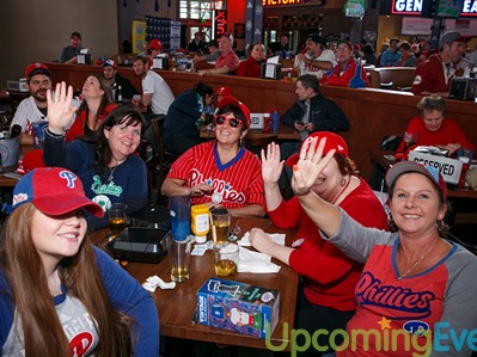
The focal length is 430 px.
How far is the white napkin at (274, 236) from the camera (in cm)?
240.2
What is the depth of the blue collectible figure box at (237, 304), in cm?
169.2
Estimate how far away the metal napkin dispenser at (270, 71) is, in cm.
686.3
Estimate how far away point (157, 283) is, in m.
1.965
